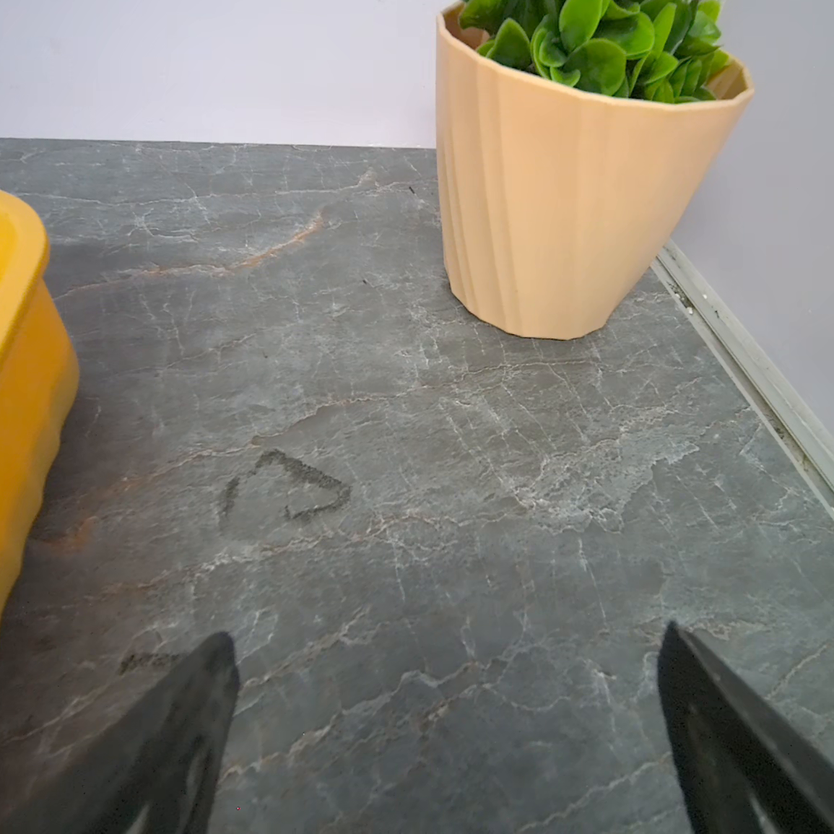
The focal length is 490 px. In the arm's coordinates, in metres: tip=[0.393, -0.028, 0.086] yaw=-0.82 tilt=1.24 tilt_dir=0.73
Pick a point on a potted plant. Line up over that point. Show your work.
Potted plant: at (567, 178)
Where the gripper would land: (430, 746)
Error right in the picture ≈ 0.043 m
Error up in the picture ≈ 0.156 m
Picture right, in the arm's axes = (cos(yaw), sin(yaw)) = (cos(-0.82), sin(-0.82)) = (0.682, -0.731)
Picture up, in the arm's axes = (-sin(yaw), cos(yaw)) = (0.731, 0.682)
Move = error right × picture right + error up × picture up = 0.043 × (0.682, -0.731) + 0.156 × (0.731, 0.682) = (0.143, 0.075) m
Goal = tip + move = (0.393, -0.028) + (0.143, 0.075) = (0.536, 0.047) m
Length of the move = √(0.143² + 0.075²) = 0.161 m
Lined up already (within 0.02 m)? 0.161 ≥ 0.02, so no
